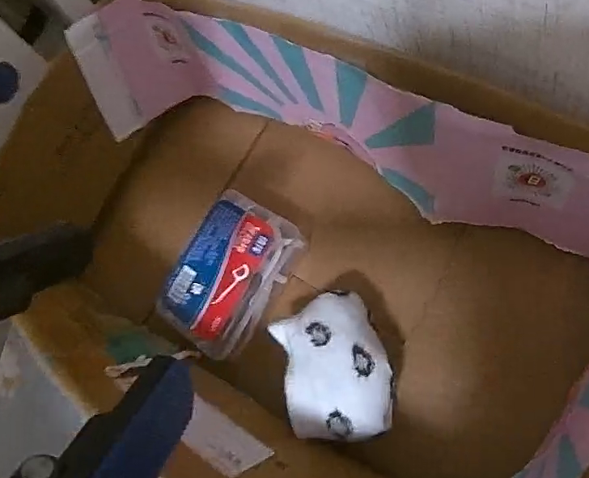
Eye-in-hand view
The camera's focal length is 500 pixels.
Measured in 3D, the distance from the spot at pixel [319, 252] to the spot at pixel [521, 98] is 140 millimetres.
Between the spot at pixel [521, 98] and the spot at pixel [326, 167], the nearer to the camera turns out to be the spot at pixel [521, 98].
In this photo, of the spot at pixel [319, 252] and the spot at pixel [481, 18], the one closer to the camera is the spot at pixel [481, 18].
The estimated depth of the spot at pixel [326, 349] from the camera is 230 millimetres.
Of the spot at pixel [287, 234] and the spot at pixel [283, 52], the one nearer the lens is the spot at pixel [283, 52].
